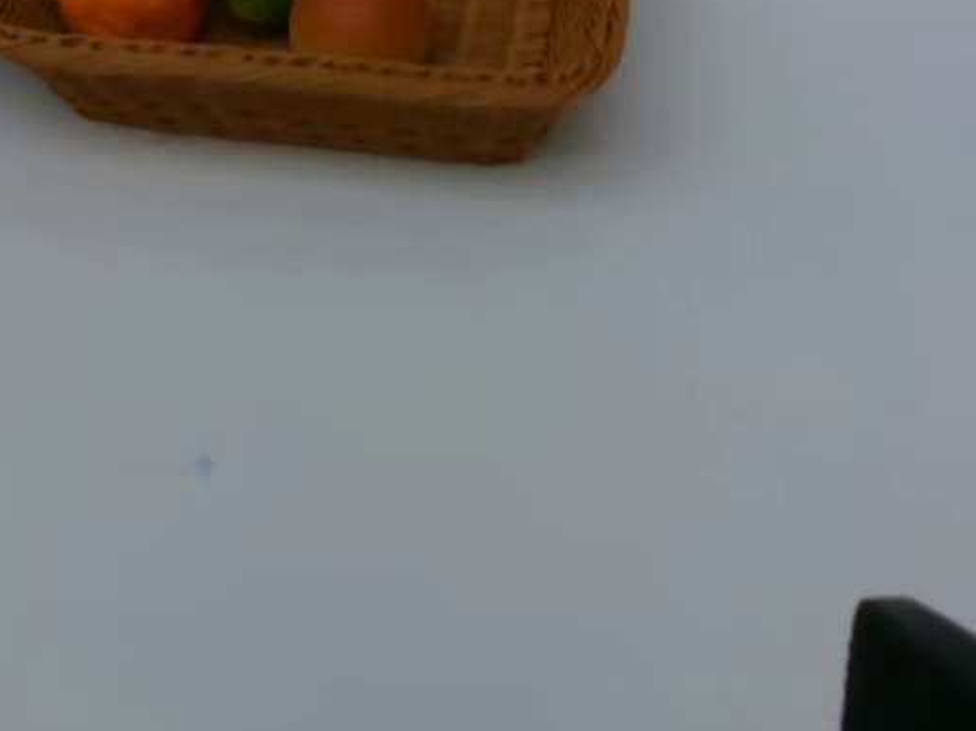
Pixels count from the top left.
How much do the fingers need to go left or right to get in line with the red-yellow fruit at <360, 6>? Answer in a sentence.
I need to move sideways to line up with the red-yellow fruit at <360, 6>, and the move is 0.4 centimeters to the left.

camera image wise should i go up or down to be aiming at the red-yellow fruit at <360, 6>
Answer in a sentence.
In my own camera frame, to point at the red-yellow fruit at <360, 6> I have to go up.

